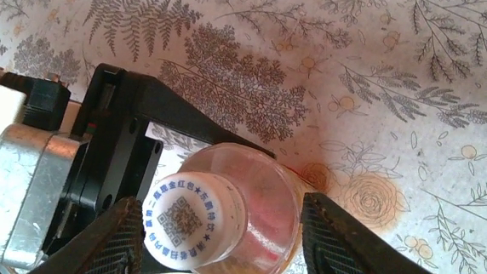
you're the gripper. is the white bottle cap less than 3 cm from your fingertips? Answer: Yes.
